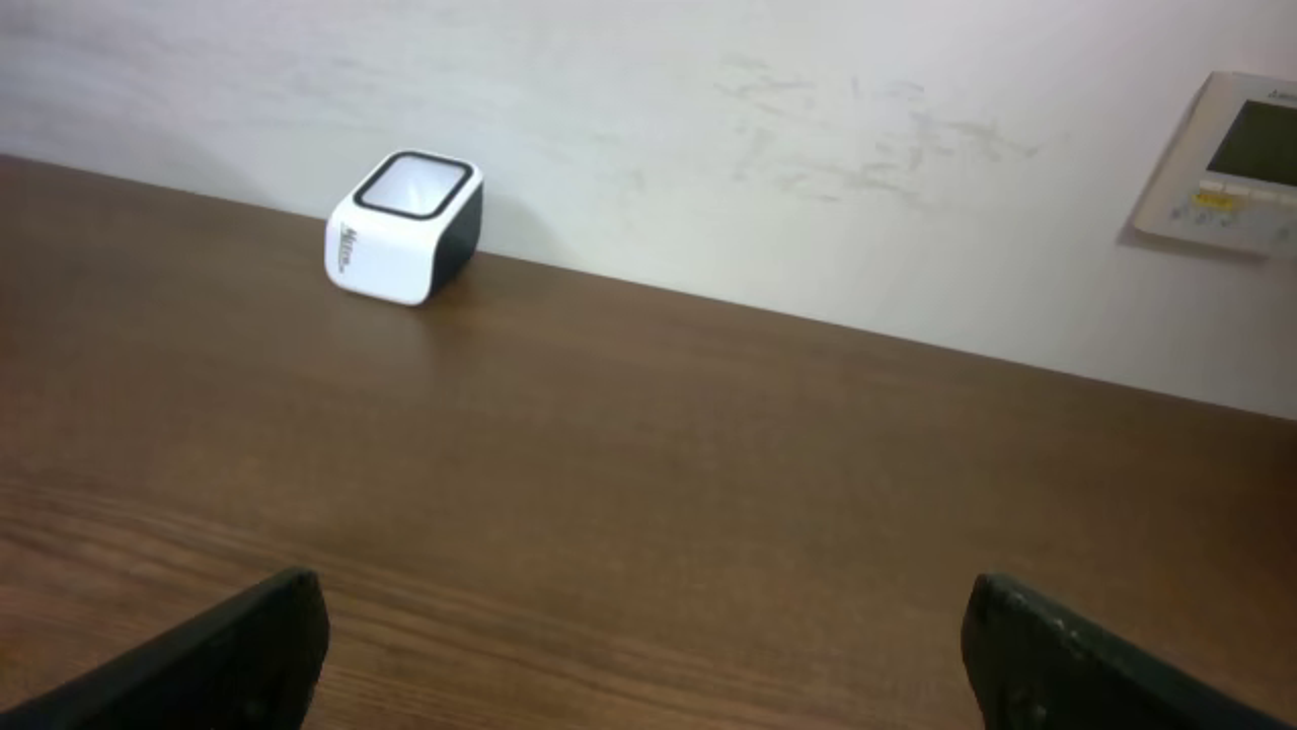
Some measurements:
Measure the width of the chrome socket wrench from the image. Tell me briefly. I don't see any chrome socket wrench in this image.
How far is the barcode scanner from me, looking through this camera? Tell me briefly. 495 mm.
